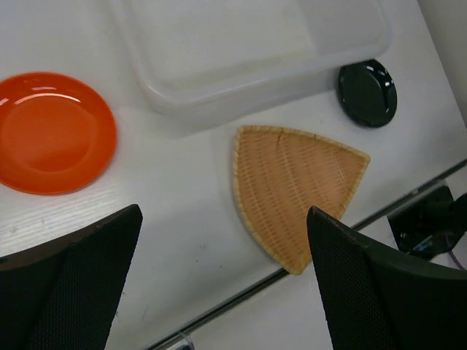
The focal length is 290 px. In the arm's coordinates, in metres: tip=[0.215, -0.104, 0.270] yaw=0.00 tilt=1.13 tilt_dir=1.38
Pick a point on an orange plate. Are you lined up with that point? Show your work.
Orange plate: at (59, 133)
Spot straight below the gripper: (157, 226)
Error right in the image ~ -0.127 m
Error up in the image ~ 0.111 m
Image right, in the arm's axes = (cos(yaw), sin(yaw)) = (cos(0.00), sin(0.00)) = (1.000, 0.000)
Image up, in the arm's axes = (-sin(yaw), cos(yaw)) = (0.000, 1.000)
Move = error right * image right + error up * image up = -0.127 * (1.000, 0.000) + 0.111 * (0.000, 1.000) = (-0.127, 0.111) m
New position = tip + move = (0.215, -0.104) + (-0.127, 0.111) = (0.088, 0.007) m
Length of the move = sqrt((-0.127)**2 + 0.111**2) = 0.169 m
Lined up (within 0.02 m)? 0.169 >= 0.02, so no
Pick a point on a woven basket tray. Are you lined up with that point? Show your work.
Woven basket tray: at (289, 170)
Spot straight below the gripper: (157, 226)
Error right in the image ~ 0.204 m
Error up in the image ~ 0.093 m
Image right, in the arm's axes = (cos(yaw), sin(yaw)) = (cos(0.00), sin(0.00)) = (1.000, 0.000)
Image up, in the arm's axes = (-sin(yaw), cos(yaw)) = (0.000, 1.000)
Move = error right * image right + error up * image up = 0.204 * (1.000, 0.000) + 0.093 * (0.000, 1.000) = (0.204, 0.093) m
New position = tip + move = (0.215, -0.104) + (0.204, 0.093) = (0.419, -0.011) m
Length of the move = sqrt(0.204**2 + 0.093**2) = 0.224 m
Lined up (within 0.02 m)? 0.224 >= 0.02, so no
